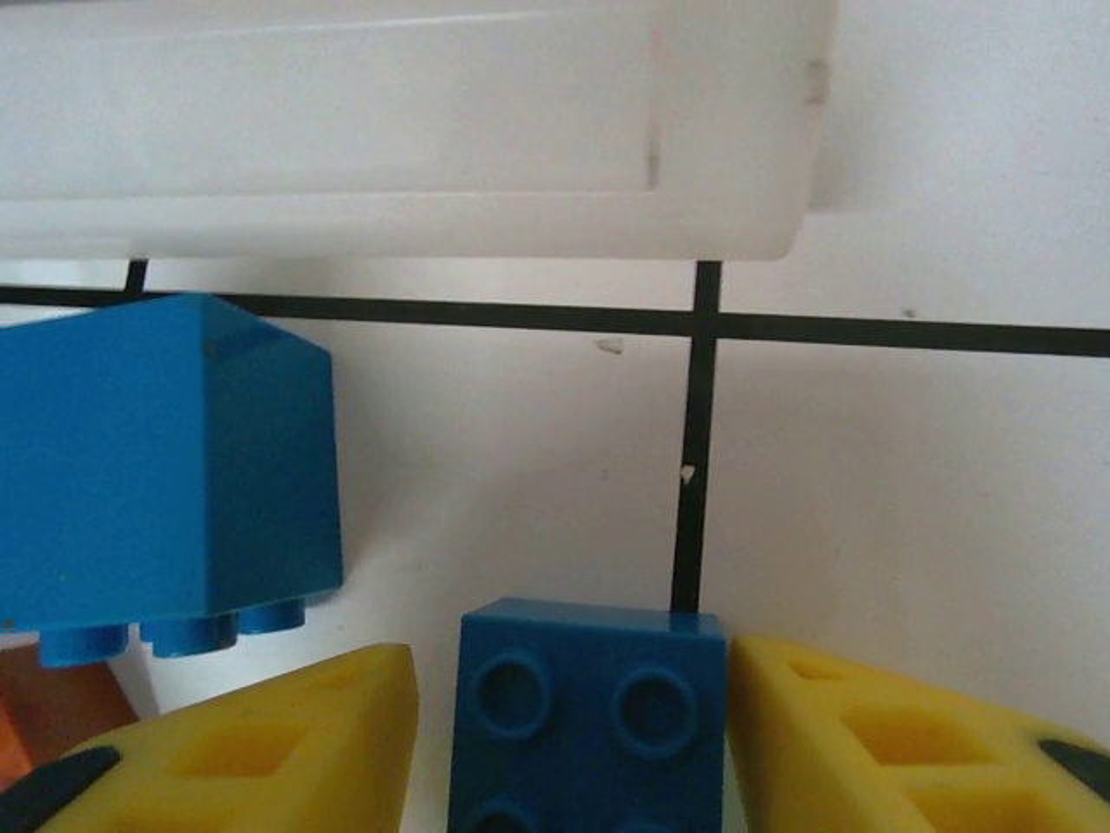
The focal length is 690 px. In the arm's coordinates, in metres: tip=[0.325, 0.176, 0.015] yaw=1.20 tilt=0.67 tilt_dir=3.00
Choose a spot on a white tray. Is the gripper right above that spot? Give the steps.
White tray: at (399, 131)
Going straight down, the gripper lands at: (569, 676)
Offset right in the picture ≈ -0.012 m
Offset up in the picture ≈ 0.061 m
Picture right, in the arm's axes = (cos(yaw), sin(yaw)) = (cos(1.20), sin(1.20)) = (0.362, 0.932)
Picture up, in the arm's axes = (-sin(yaw), cos(yaw)) = (-0.932, 0.362)
Move = offset right × picture right + offset up × picture up = -0.012 × (0.362, 0.932) + 0.061 × (-0.932, 0.362) = (-0.061, 0.011) m
New position = tip + move = (0.325, 0.176) + (-0.061, 0.011) = (0.264, 0.187) m
Distance to move = √((-0.061)² + 0.011²) = 0.062 m
Lined up (within 0.02 m)? 0.062 ≥ 0.02, so no
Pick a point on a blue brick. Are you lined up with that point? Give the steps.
Blue brick: at (587, 721)
Going straight down, the gripper lands at: (569, 676)
Offset right in the picture ≈ 0.003 m
Offset up in the picture ≈ -0.003 m
Picture right, in the arm's axes = (cos(yaw), sin(yaw)) = (cos(1.20), sin(1.20)) = (0.362, 0.932)
Picture up, in the arm's axes = (-sin(yaw), cos(yaw)) = (-0.932, 0.362)
Move = offset right × picture right + offset up × picture up = 0.003 × (0.362, 0.932) + (-0.003) × (-0.932, 0.362) = (0.004, 0.002) m
New position = tip + move = (0.325, 0.176) + (0.004, 0.002) = (0.329, 0.178) m
Distance to move = √(0.004² + 0.002²) = 0.004 m
Lined up (within 0.02 m)? 0.004 < 0.02, so yes
